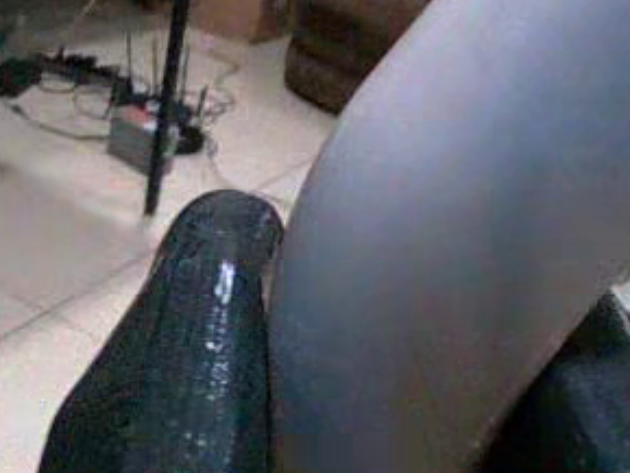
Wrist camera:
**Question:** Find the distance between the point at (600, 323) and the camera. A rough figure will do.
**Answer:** 0.07 meters

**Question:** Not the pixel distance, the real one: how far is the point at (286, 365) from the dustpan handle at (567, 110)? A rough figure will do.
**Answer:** 0.03 meters

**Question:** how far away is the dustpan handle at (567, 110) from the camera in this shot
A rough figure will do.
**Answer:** 0.06 meters

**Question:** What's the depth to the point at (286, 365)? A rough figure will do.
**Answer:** 0.07 meters

